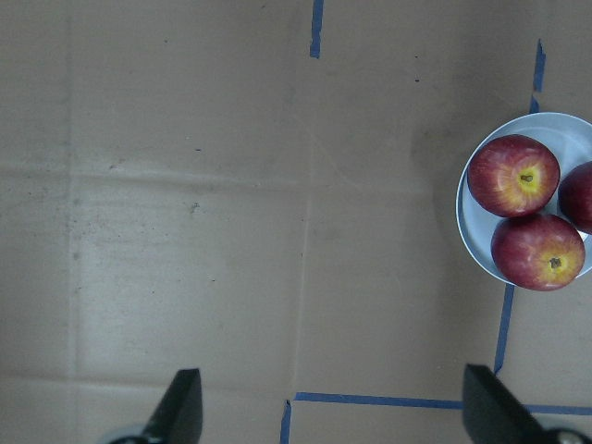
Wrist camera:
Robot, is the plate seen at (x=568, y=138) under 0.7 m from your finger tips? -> yes
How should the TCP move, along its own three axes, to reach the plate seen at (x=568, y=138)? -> right: 0.274 m, up: 0.113 m, forward: 0.310 m
